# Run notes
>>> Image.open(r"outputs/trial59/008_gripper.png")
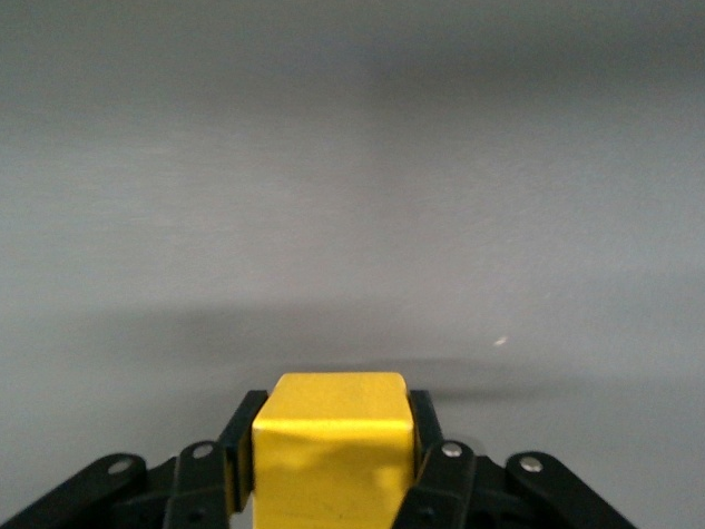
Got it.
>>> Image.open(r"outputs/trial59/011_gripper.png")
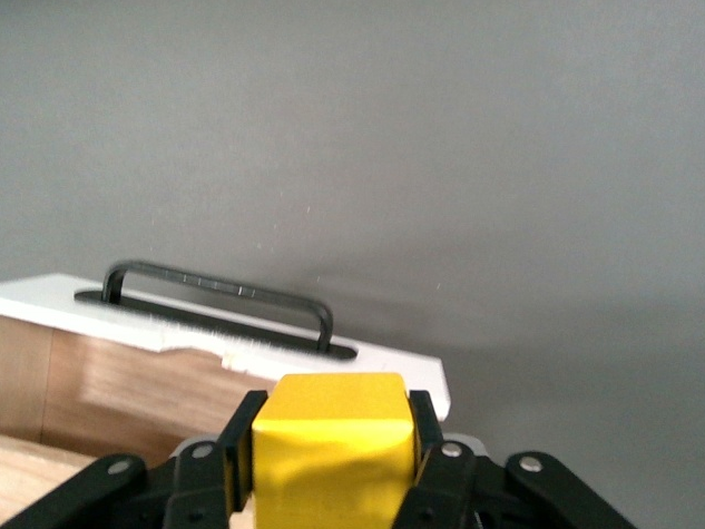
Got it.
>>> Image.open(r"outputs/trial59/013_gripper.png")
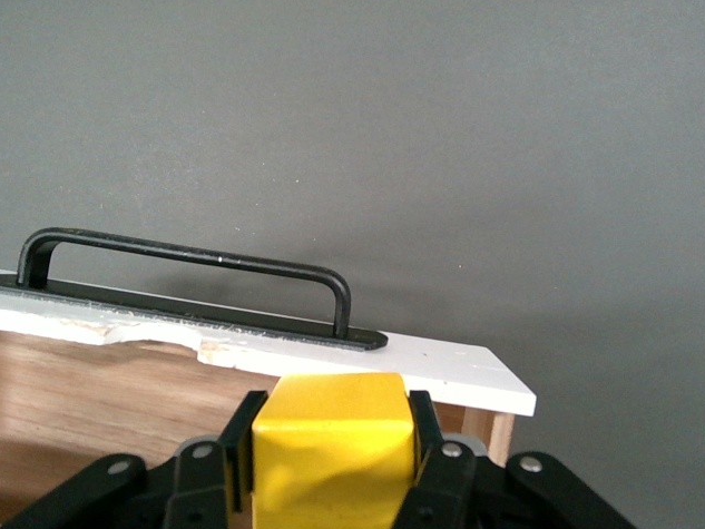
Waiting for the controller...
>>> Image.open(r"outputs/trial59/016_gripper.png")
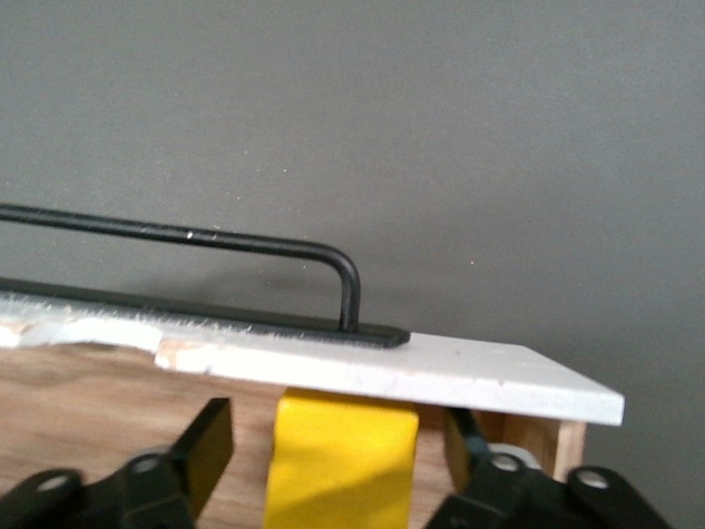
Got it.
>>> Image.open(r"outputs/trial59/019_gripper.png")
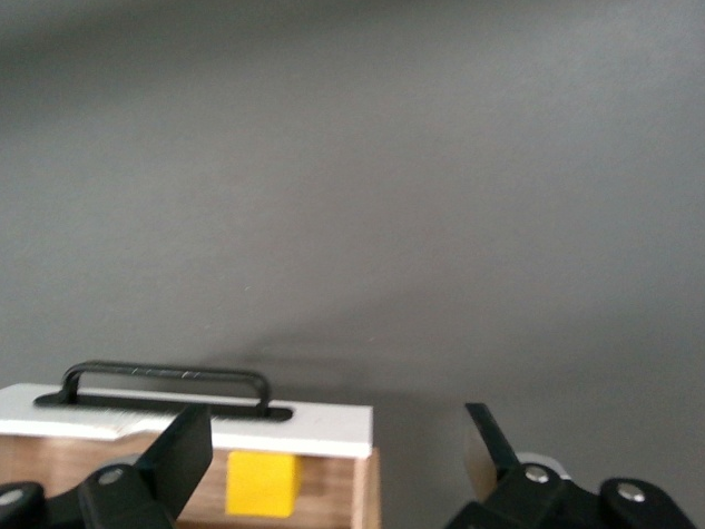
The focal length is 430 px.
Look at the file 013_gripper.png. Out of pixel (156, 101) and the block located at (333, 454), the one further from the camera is pixel (156, 101).
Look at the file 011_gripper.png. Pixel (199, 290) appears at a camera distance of forty-six centimetres.
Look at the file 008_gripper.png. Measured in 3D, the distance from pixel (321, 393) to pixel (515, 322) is thirteen centimetres.
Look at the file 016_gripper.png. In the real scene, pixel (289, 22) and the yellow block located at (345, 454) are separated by thirty centimetres, point to point.
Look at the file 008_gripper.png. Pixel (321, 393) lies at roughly fifteen centimetres from the camera.
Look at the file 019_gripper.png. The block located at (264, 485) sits thirty-two centimetres from the camera.
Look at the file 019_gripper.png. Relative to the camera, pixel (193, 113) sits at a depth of forty-nine centimetres.
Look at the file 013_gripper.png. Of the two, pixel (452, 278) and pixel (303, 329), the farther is pixel (452, 278).
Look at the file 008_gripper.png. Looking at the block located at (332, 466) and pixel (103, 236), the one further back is pixel (103, 236).
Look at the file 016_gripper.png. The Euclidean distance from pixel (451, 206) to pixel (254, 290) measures sixteen centimetres.
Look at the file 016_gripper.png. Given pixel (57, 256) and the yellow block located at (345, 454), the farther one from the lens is pixel (57, 256).
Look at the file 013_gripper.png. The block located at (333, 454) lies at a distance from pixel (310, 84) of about thirty centimetres.
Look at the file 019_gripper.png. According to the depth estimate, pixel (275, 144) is forty-nine centimetres from the camera.
